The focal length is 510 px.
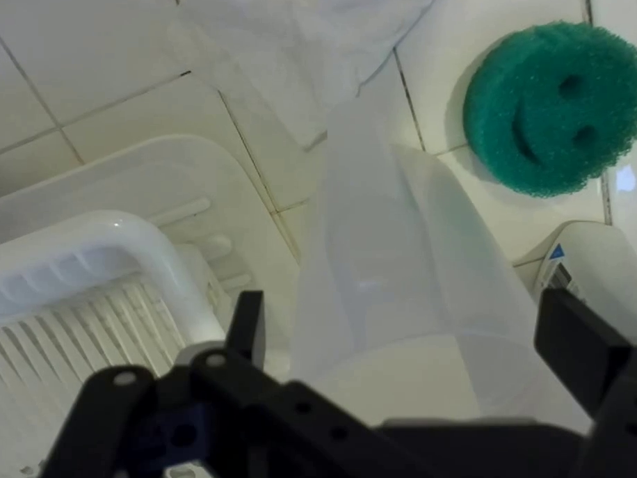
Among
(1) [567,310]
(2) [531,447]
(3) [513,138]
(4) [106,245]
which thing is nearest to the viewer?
(2) [531,447]

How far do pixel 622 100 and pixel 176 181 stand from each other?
270 millimetres

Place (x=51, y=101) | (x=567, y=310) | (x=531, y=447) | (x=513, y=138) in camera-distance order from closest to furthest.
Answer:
1. (x=531, y=447)
2. (x=567, y=310)
3. (x=513, y=138)
4. (x=51, y=101)

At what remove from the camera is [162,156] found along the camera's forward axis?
0.33 m

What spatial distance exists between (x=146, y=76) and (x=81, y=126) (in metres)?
0.06

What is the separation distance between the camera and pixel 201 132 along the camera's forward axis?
0.33 meters

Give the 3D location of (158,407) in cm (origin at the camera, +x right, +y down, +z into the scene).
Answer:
(-3.4, 3.6, 10.8)

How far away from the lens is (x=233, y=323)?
13.2cm

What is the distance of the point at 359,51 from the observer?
301mm

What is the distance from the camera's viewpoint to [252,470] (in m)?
0.10

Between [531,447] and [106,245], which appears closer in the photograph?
[531,447]

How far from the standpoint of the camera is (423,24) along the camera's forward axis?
29.9 centimetres

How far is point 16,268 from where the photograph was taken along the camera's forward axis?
9.13 inches

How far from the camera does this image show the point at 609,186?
1.164 feet

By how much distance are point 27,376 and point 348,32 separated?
0.35 meters

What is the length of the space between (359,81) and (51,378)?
0.33 metres

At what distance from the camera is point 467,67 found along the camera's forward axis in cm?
31.2

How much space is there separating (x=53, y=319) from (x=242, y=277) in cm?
14.9

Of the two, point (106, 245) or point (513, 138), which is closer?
point (106, 245)

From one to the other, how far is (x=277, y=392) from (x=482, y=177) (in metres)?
0.29

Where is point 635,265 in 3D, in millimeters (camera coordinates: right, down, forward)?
(204, 17, 332)

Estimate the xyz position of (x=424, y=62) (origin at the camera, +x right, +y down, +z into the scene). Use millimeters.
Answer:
(64, -106, 311)

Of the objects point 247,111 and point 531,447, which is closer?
point 531,447
